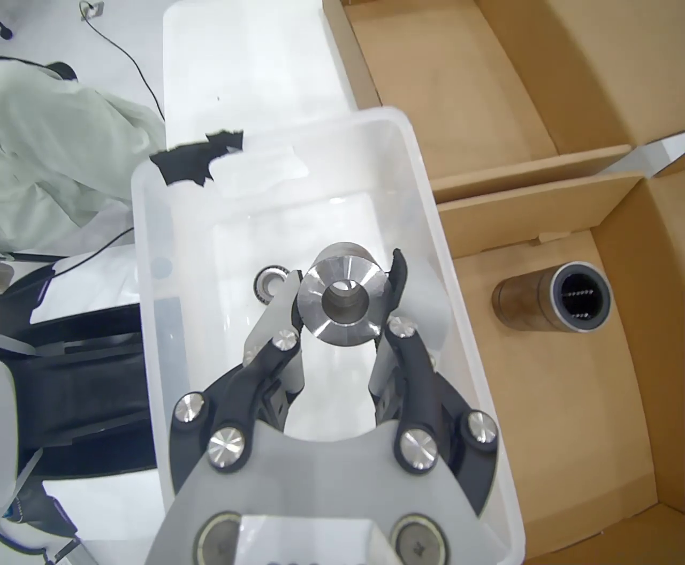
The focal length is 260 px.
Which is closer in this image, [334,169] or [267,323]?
[267,323]

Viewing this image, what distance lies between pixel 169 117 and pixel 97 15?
1.66 m

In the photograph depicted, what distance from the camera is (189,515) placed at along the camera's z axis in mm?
47

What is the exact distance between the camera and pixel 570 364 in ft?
0.74

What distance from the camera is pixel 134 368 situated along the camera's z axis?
0.52 m

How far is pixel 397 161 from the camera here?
18.8cm

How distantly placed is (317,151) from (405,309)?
0.498 ft

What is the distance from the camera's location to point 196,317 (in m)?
0.25

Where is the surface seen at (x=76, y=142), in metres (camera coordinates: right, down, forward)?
(-0.391, -0.191, 0.360)

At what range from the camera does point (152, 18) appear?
107.6 centimetres

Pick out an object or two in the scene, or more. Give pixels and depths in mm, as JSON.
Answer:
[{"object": "silver bushing", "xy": [343, 303], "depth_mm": 113}]

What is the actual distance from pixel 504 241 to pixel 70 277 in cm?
73.9

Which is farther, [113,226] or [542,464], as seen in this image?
[113,226]

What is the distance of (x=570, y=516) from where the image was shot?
19.7cm

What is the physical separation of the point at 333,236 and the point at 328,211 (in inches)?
1.08

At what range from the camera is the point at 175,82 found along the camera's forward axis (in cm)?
30.3

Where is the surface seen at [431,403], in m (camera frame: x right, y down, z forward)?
(0.026, 0.036, 0.066)

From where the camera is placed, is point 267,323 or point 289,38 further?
point 289,38
